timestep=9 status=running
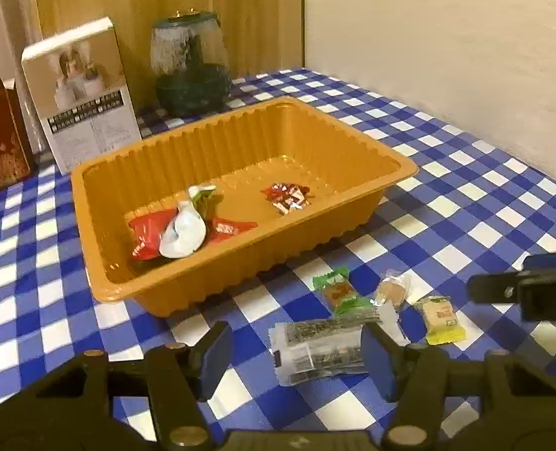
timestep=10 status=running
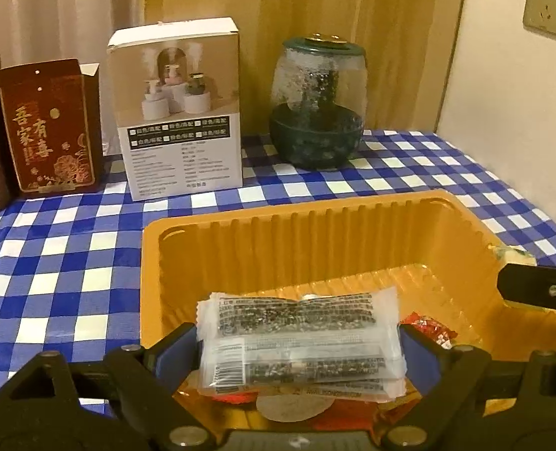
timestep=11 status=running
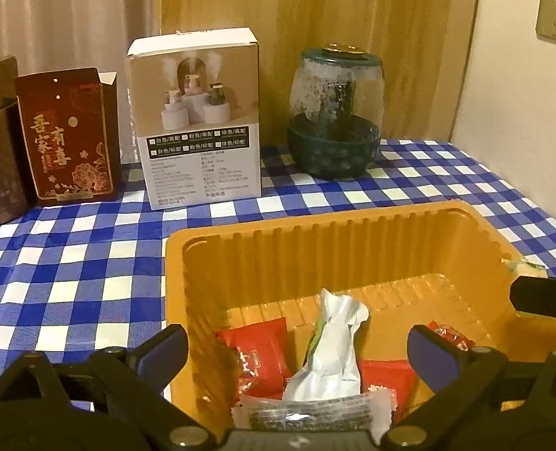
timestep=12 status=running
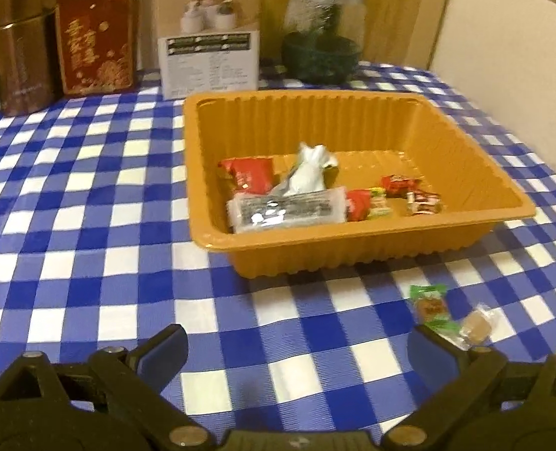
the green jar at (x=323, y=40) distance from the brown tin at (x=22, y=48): 430 mm.
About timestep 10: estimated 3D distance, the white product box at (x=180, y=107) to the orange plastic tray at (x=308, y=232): 191 mm.
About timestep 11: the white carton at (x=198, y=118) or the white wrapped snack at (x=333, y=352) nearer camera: The white wrapped snack.
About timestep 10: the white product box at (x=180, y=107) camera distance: 362 mm.
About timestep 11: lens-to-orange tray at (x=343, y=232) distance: 297 mm.
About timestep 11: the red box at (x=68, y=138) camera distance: 371 mm.
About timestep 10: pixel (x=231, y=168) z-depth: 419 mm.
